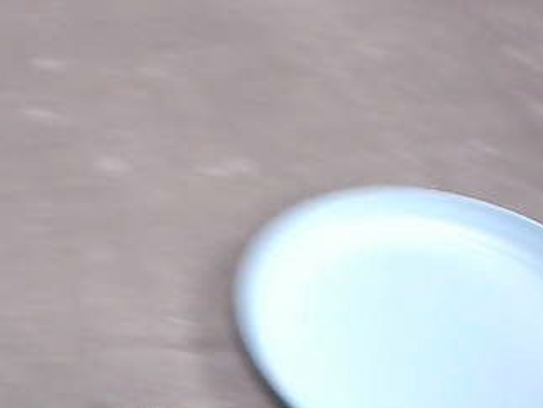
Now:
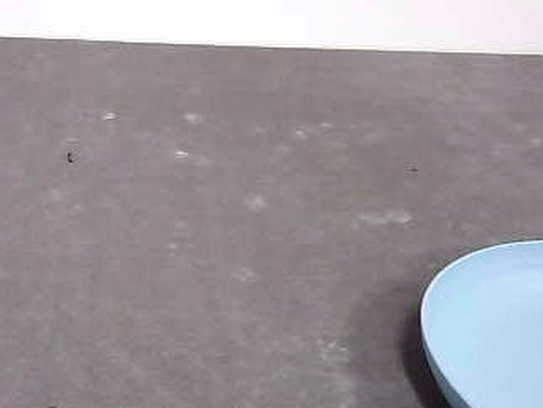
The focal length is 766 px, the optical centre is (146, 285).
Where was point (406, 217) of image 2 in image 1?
[247, 164]
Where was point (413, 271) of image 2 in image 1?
[251, 228]
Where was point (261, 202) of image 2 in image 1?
[114, 164]
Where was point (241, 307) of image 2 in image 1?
[98, 289]
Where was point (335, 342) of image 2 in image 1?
[181, 316]
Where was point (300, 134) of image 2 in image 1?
[151, 72]
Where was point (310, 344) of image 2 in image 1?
[158, 320]
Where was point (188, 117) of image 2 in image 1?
[41, 64]
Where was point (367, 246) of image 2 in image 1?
[210, 202]
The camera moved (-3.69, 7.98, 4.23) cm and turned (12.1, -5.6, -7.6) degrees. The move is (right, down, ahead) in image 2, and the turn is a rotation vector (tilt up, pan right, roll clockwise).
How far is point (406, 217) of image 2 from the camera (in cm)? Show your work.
Same point in image 1: (247, 164)
Lens distortion: small
Corrected for the turn = (247, 164) rotated by (-12.1, 5.6, 7.6) degrees = (328, 345)
Parallax in y = 345 - 217 = 128 px
Pixels from centre = 345 - 285 = 60 px
Depth = (focal length * move down - pixels from centre * move ahead) / parallax = (766 * 7.98 - 60 * 4.23) / 128 = (6112.68 - 253.8) / 128 = 5858.88 / 128 = 45.8 cm
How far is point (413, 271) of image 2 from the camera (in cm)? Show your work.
Same point in image 1: (251, 228)
Lens distortion: small
Corrected for the turn = (251, 228) rotated by (-12.1, 5.6, 7.6) degrees = (326, 411)
Parallax in y = 411 - 271 = 140 px
Pixels from centre = 411 - 285 = 126 px
Depth = (focal length * move down - pixels from centre * move ahead) / parallax = (766 * 7.98 - 126 * 4.23) / 140 = (6112.68 - 532.98) / 140 = 5579.7 / 140 = 39.9 cm
